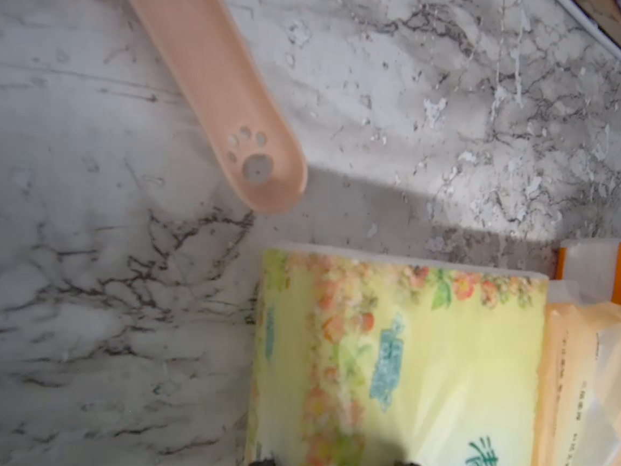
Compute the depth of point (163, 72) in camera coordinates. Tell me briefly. Point (163, 72) lies at roughly 4.3 in from the camera.
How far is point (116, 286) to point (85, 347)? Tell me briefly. The 3D distance between point (116, 286) and point (85, 347) comes to 0.7 in.
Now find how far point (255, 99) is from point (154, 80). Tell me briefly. Point (255, 99) lies at a distance from point (154, 80) of about 1.1 in.
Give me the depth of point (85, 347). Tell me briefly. The camera sees point (85, 347) at a depth of 3.8 in.
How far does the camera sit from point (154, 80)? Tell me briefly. In camera coordinates, point (154, 80) has a depth of 4.2 in.
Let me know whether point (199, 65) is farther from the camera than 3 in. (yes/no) yes
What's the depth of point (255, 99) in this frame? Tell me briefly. Along the camera's viewing axis, point (255, 99) is 4.6 in out.
